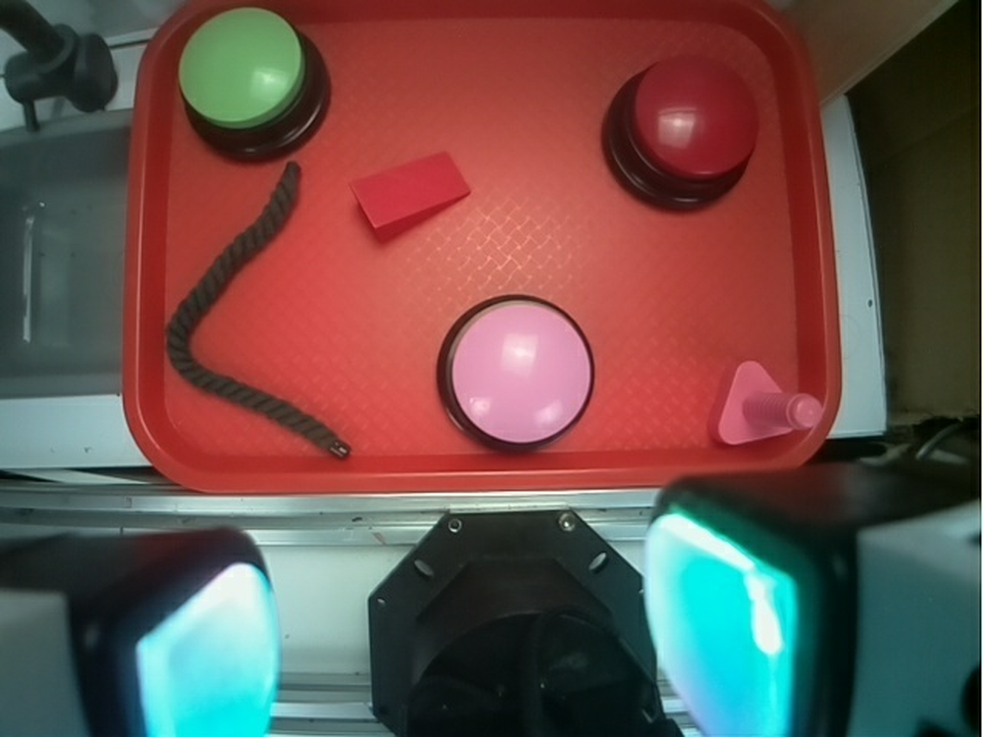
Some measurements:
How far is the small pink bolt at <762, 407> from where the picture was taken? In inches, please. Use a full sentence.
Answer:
The depth of the small pink bolt at <762, 407> is 10.6 in.
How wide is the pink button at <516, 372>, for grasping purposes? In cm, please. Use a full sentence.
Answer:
Measured across, the pink button at <516, 372> comes to 8.0 cm.
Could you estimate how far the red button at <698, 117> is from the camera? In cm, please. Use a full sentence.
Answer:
Looking through the camera, the red button at <698, 117> is about 26.6 cm away.
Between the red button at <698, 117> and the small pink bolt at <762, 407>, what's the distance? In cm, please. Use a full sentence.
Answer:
The direct distance between the red button at <698, 117> and the small pink bolt at <762, 407> works out to 16.1 cm.
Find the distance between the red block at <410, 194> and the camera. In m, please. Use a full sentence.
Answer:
The red block at <410, 194> sits 0.279 m from the camera.
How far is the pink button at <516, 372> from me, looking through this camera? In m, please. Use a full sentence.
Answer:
In this image, the depth of the pink button at <516, 372> is roughly 0.256 m.
